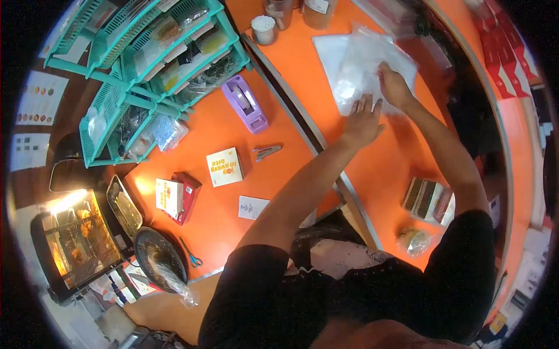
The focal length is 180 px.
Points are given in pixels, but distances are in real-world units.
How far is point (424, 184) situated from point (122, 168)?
4.375 ft

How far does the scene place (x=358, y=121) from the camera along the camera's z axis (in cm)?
39.3

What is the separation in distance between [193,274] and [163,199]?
1.296 feet

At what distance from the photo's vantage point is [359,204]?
20.38 inches

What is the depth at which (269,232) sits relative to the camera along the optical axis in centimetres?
27.6

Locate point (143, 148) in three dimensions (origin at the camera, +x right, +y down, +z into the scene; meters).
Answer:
(-0.574, -0.111, 0.552)

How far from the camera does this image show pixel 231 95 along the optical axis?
1.675 feet

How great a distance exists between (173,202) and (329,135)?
0.544 m

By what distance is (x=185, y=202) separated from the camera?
0.561 meters

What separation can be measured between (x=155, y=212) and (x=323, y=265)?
2.623ft

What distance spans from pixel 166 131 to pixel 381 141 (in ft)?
2.406

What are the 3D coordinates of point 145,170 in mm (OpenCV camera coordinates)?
(-689, -30, 682)

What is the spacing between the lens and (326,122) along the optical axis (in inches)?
18.86

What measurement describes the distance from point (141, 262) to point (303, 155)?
0.965 m

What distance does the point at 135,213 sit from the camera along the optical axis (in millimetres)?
671

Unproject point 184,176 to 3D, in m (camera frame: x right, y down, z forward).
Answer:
(-0.370, 0.003, 0.583)

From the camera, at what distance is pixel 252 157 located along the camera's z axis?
609mm

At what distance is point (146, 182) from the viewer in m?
0.686
